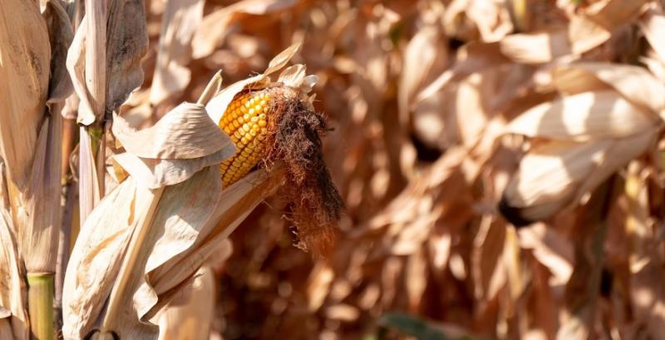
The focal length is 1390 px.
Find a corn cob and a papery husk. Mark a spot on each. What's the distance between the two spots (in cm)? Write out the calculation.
Corn cob: at (245, 133), depth ≈ 77.4 cm
Papery husk: at (160, 217), depth ≈ 76.5 cm
Offset in the image plane ≈ 6.5 cm
Depth offset = 77.4 - 76.5 = 0.9 cm
Straight-line distance = sqrt(offset in the image plane^2 + depth offset^2) = sqrt(6.5^2 + 0.9^2) = 6.6 cm
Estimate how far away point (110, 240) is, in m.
0.77
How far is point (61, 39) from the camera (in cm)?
80.9
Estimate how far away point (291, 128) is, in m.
0.76
